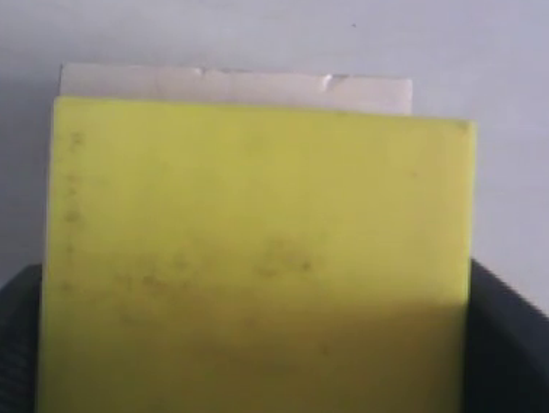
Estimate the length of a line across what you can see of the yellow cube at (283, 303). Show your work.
Real span ≈ 5.9 cm
Endpoints: (43, 292), (464, 312)
Span in the image = √((464 - 43)² + (312 - 292)²) = 421 px
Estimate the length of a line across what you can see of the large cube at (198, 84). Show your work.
Real span ≈ 7.9 cm
Endpoints: (61, 77), (411, 97)
Span in the image = √((411 - 61)² + (97 - 77)²) = 351 px
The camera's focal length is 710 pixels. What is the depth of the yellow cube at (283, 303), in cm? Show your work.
Distance = focal length · real span / span in the image = 710 · 5.9 / 421 = 10.0 cm
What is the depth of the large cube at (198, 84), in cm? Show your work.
Distance = focal length · real span / span in the image = 710 · 7.9 / 351 = 16.0 cm
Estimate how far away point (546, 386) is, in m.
0.078
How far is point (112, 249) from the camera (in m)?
0.102
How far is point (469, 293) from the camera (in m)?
0.104
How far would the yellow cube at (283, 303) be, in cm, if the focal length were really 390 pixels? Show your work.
Distance = focal length · real span / span in the image = 390 · 5.9 / 421 = 5.5 cm
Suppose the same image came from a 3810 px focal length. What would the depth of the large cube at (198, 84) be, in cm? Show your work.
Distance = focal length · real span / span in the image = 3810 · 7.9 / 351 = 85.8 cm
